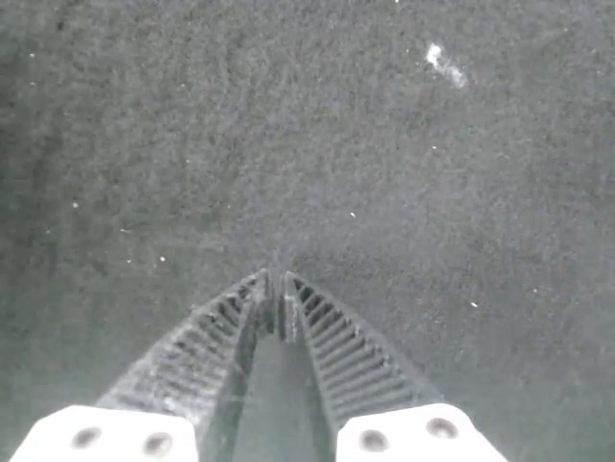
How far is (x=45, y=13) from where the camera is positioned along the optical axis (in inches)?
5.50

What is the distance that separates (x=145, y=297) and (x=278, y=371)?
0.046 metres

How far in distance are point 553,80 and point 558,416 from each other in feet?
0.331

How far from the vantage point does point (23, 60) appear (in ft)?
0.452

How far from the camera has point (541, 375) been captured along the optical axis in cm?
13.0

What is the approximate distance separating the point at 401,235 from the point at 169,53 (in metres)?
0.091

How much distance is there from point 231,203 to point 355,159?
0.041m

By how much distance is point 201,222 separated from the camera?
13.5cm

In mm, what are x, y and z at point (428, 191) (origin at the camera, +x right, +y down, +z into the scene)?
(39, -10, 134)

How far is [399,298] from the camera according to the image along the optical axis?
132mm

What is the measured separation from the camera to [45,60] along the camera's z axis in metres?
0.137

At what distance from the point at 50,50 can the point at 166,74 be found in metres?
0.038

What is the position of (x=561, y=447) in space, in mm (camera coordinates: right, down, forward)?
(76, 66, 128)

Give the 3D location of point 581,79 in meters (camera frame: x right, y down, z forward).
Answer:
(0.086, -0.045, 0.135)

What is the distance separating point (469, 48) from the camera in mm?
135

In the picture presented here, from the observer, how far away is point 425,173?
134 millimetres

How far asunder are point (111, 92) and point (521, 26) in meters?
0.129

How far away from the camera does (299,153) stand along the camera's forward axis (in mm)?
136
